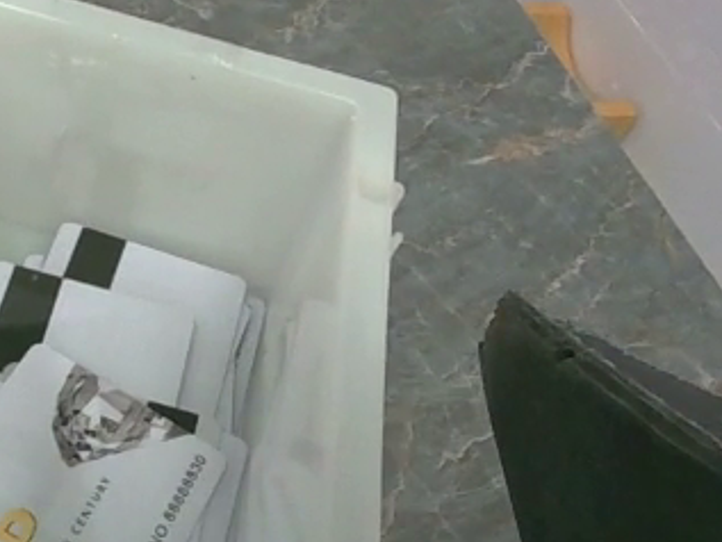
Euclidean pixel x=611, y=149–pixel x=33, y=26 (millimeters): 239
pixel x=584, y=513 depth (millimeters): 118
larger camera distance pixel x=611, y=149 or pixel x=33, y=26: pixel x=611, y=149
